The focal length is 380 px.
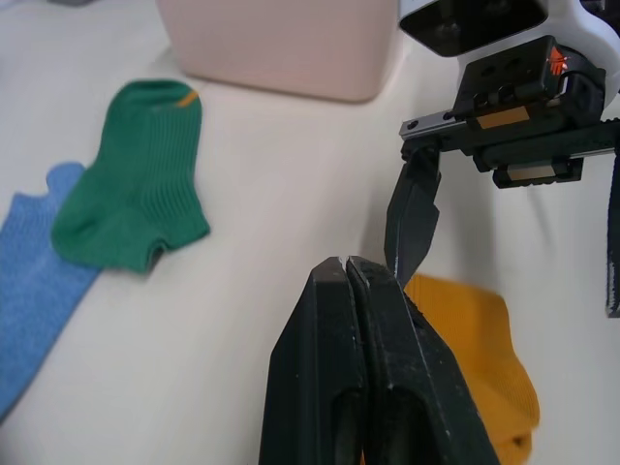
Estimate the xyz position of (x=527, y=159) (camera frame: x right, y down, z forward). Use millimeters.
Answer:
(95, -31, 166)

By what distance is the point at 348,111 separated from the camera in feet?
1.116

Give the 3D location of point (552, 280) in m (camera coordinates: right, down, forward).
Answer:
(0.141, 0.029, 0.219)

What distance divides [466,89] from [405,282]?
85 mm

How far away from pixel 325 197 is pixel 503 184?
0.119m

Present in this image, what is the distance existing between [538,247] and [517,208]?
0.032m

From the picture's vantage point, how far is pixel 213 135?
32.5 cm

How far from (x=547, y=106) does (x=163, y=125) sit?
282mm

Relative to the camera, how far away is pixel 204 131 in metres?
0.329

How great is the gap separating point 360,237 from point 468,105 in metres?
0.110

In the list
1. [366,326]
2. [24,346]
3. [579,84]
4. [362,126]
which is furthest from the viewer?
[362,126]

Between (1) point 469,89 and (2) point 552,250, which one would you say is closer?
(1) point 469,89

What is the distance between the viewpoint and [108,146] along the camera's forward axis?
0.300 m

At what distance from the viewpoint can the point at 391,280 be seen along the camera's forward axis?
0.255ft

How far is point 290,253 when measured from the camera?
239mm

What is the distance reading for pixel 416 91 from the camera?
1.168 feet

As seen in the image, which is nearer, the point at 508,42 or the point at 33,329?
the point at 508,42

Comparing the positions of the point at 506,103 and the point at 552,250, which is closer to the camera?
the point at 506,103

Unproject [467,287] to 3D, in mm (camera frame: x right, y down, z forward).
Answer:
(87, 31, 210)

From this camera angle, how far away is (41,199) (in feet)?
0.884

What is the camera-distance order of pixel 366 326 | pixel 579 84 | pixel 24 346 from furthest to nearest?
1. pixel 24 346
2. pixel 579 84
3. pixel 366 326

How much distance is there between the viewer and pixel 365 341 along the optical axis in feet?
0.215

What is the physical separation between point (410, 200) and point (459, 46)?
6.5cm
